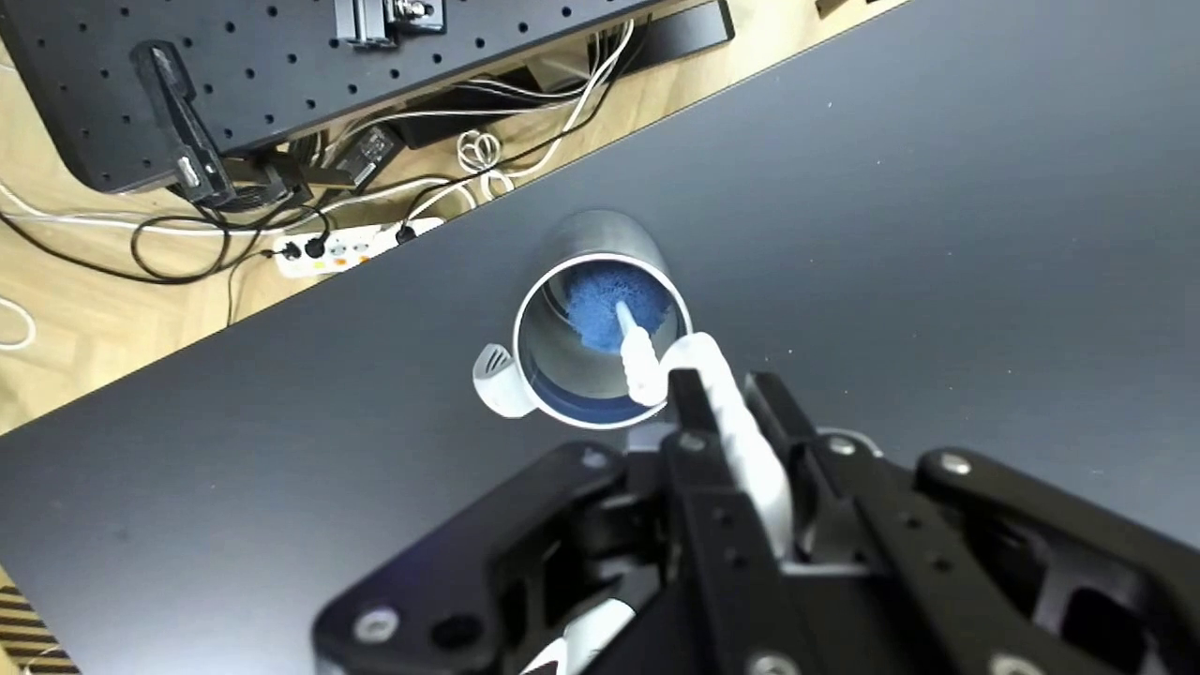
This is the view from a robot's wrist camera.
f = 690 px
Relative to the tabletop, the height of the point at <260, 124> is five centimetres.
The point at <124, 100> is five centimetres above the tabletop.
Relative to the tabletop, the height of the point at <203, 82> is five centimetres.
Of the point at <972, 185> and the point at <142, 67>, the point at <972, 185> is lower.
